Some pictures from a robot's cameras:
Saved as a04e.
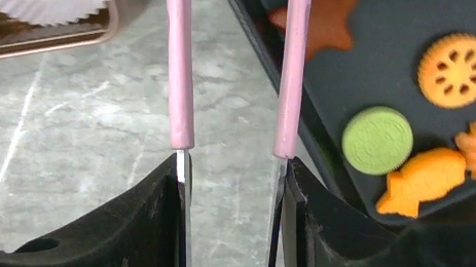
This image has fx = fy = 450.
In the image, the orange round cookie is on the right.
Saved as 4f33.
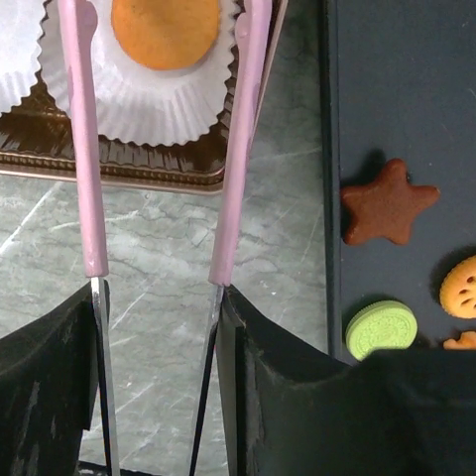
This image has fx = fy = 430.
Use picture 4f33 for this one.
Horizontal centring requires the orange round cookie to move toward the right.
